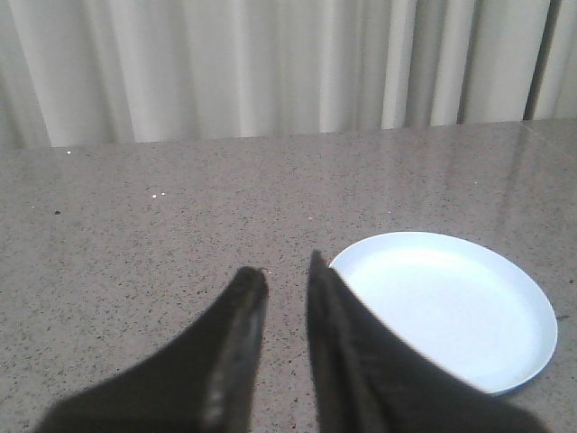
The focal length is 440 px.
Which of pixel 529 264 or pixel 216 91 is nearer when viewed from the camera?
pixel 529 264

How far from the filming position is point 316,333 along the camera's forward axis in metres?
0.104

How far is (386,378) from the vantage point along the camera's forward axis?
0.068m

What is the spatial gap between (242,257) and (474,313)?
22.2 cm

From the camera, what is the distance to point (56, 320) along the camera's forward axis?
1.263ft

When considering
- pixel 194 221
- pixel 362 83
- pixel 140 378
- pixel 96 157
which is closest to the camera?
pixel 140 378

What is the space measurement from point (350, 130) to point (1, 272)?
0.536 m

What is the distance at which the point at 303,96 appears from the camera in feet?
2.386

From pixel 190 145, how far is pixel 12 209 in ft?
0.855

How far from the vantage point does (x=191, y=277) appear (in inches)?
16.88

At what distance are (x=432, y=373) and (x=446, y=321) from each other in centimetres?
33.0

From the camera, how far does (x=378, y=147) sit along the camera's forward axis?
0.677m

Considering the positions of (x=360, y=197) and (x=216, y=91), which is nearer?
(x=360, y=197)

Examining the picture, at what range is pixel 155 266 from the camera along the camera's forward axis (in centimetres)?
44.4

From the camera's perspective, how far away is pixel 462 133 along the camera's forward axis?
712 millimetres

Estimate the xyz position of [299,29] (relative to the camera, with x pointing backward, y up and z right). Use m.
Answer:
(-0.678, 0.255, 0.016)

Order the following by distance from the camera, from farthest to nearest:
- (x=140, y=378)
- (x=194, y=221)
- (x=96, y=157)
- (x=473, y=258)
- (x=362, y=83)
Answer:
(x=362, y=83), (x=96, y=157), (x=194, y=221), (x=473, y=258), (x=140, y=378)

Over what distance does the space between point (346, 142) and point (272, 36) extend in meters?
0.198

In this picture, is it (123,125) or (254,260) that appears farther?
(123,125)

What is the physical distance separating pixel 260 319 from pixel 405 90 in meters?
0.683

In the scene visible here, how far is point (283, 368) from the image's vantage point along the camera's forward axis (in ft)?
1.099

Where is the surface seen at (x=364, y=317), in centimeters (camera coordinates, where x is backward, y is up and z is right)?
(-9.0, -2.5, 1.5)

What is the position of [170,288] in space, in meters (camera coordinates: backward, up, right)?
(-0.416, -0.086, -0.111)
